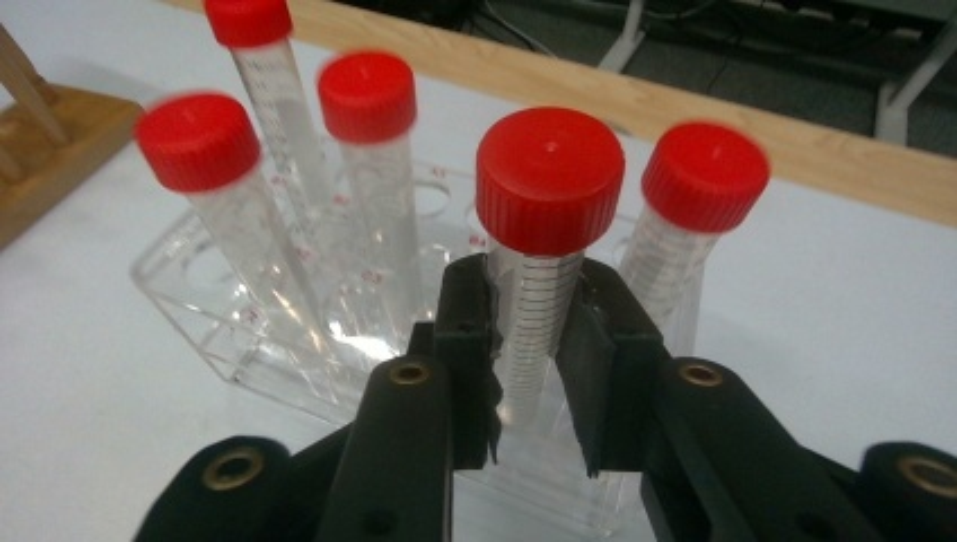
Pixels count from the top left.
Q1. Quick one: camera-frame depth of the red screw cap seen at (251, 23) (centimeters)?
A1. 12.7 cm

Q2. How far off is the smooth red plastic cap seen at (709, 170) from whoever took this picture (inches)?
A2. 3.4 in

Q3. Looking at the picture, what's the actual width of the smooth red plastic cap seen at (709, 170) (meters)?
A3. 0.020 m

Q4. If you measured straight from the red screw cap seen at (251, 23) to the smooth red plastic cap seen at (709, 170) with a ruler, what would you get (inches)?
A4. 4.6 in

